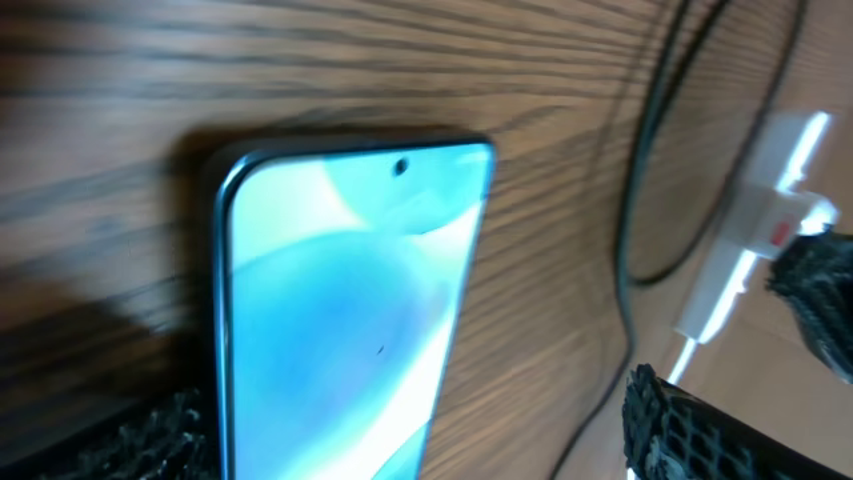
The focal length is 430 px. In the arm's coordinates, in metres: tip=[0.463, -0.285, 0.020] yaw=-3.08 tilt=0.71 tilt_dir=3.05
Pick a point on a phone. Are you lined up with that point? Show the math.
Phone: at (348, 212)
Going straight down, the gripper lands at: (373, 344)
Offset right in the image ≈ -0.004 m
Offset up in the image ≈ 0.038 m
Image right, in the arm's axes = (cos(yaw), sin(yaw)) = (cos(-3.08), sin(-3.08)) = (-0.998, -0.062)
Image up, in the arm's axes = (-sin(yaw), cos(yaw)) = (0.062, -0.998)
Move = offset right · image right + offset up · image up = -0.004 · (-0.998, -0.062) + 0.038 · (0.062, -0.998) = (0.006, -0.038) m
New position = tip + move = (0.463, -0.285) + (0.006, -0.038) = (0.469, -0.323) m
Distance to move = √(0.006² + (-0.038)²) = 0.038 m
Lined up (within 0.02 m)? 0.038 ≥ 0.02, so no
